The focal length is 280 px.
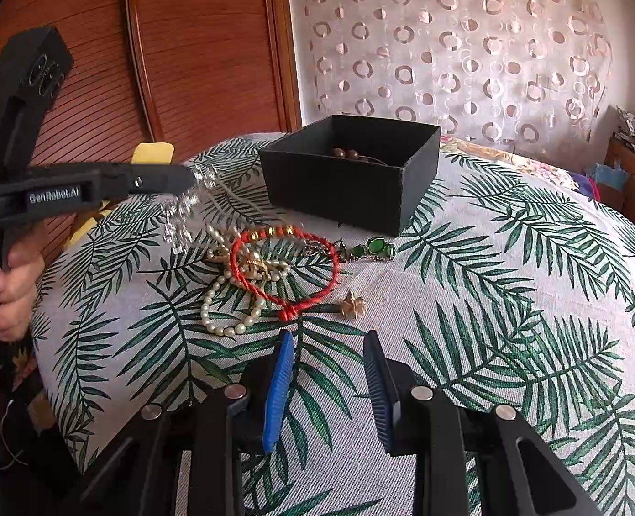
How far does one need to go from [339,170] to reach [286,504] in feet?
0.659

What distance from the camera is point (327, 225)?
0.226m

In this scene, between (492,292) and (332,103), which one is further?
(332,103)

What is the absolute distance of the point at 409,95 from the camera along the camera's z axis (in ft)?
5.639

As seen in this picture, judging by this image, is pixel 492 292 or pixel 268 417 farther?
pixel 492 292

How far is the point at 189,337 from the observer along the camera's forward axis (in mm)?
156

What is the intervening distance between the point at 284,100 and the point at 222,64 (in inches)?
17.49

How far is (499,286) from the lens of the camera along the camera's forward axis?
15.7cm

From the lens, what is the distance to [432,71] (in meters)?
1.509

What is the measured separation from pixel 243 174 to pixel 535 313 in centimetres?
33.2

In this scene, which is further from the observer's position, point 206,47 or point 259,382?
point 206,47

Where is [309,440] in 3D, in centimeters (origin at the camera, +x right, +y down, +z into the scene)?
(-0.4, 8.1, 10.6)

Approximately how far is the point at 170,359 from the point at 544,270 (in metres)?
0.264

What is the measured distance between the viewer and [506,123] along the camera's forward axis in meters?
1.453

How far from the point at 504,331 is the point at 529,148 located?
81.99 inches

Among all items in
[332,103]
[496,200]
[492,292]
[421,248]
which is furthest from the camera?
[332,103]

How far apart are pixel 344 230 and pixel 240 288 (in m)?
0.091

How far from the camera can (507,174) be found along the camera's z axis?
10.93 inches

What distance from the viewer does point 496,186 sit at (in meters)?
0.256

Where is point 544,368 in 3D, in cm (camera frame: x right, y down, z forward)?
(12.5, 6.0, 10.8)

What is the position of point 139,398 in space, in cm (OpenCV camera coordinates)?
(-10.6, 8.0, 12.4)

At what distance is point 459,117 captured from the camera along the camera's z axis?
1630 mm

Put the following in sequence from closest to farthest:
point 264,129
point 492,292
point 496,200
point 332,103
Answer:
point 492,292 → point 496,200 → point 264,129 → point 332,103
